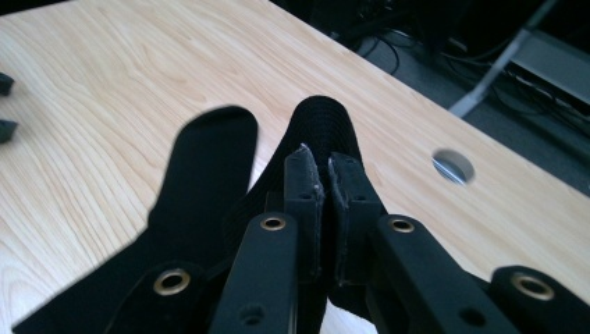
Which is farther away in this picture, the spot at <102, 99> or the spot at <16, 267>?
The spot at <102, 99>.
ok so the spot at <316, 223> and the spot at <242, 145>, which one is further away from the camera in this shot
The spot at <242, 145>.
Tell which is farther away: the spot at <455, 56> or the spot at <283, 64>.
The spot at <455, 56>.
